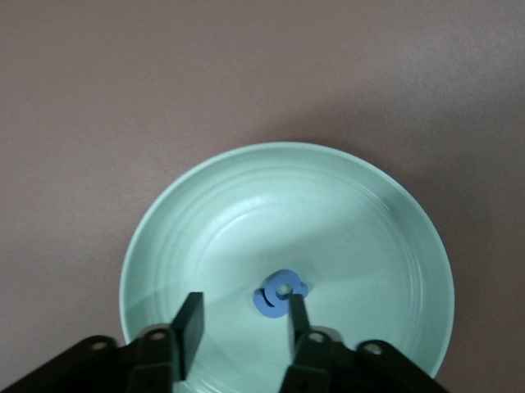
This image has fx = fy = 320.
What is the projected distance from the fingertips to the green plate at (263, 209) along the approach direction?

4.6 centimetres in the pointing direction.

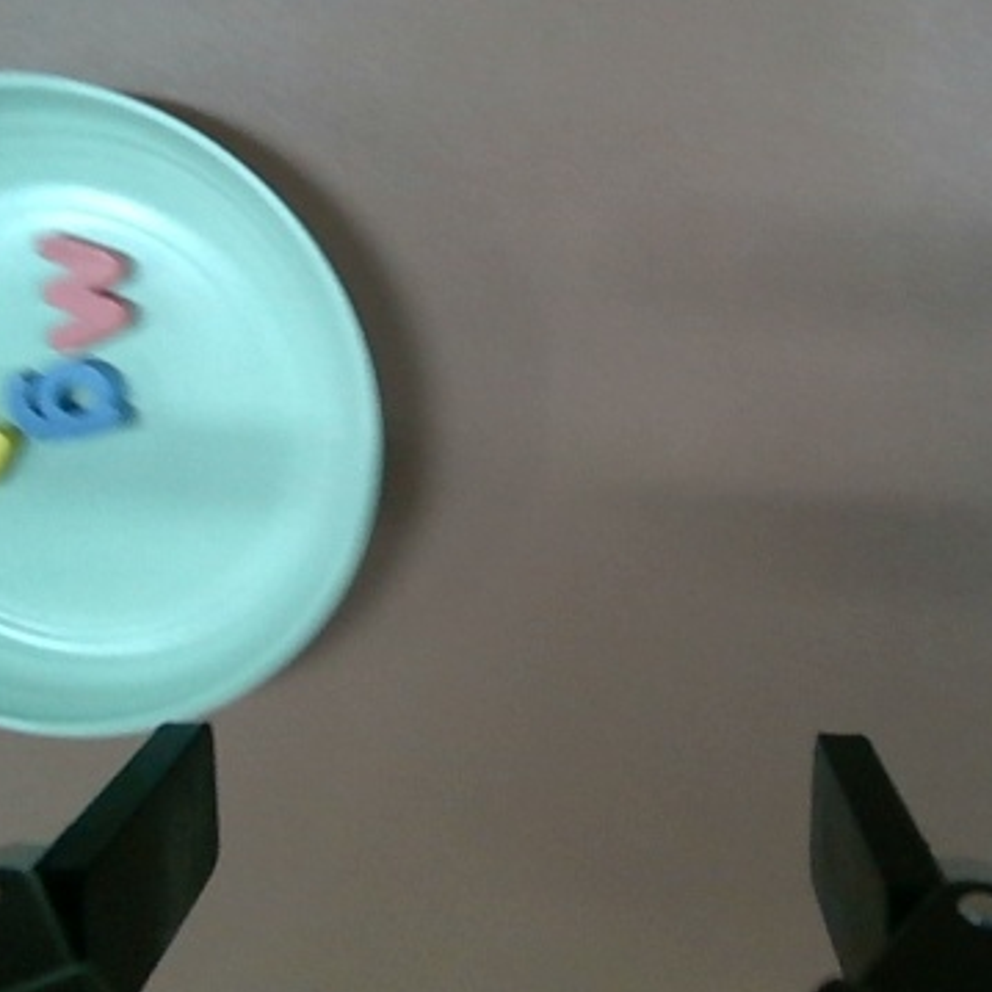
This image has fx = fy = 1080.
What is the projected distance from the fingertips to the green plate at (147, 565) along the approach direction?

17.9 centimetres in the pointing direction.

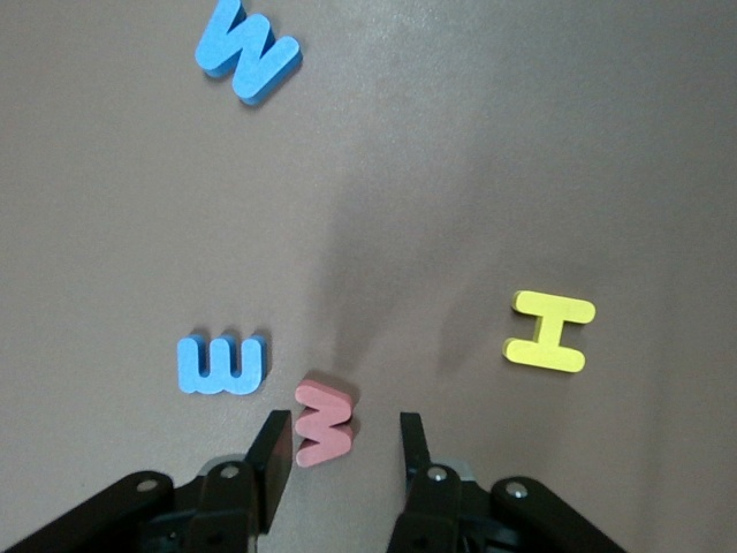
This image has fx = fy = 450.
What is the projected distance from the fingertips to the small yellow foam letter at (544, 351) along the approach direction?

1.8 centimetres in the pointing direction.

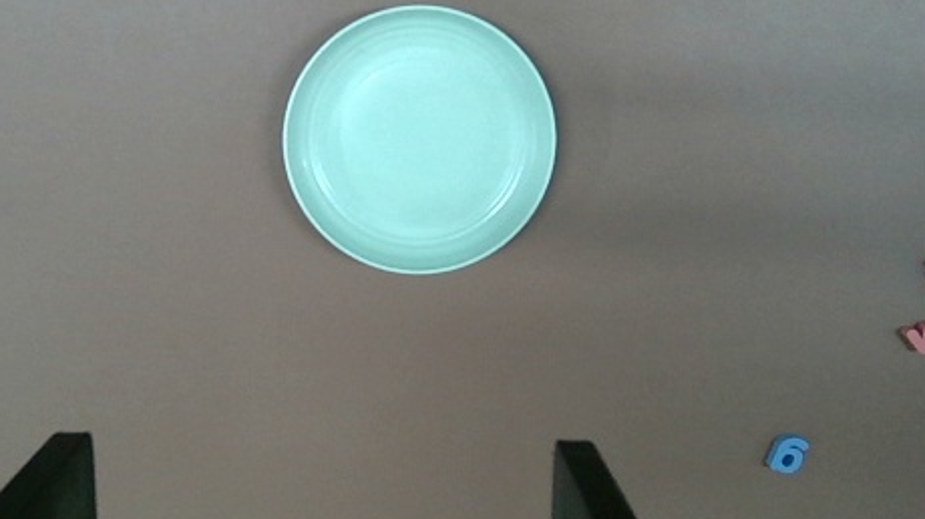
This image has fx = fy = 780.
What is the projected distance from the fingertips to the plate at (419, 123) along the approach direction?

43.4 centimetres in the pointing direction.

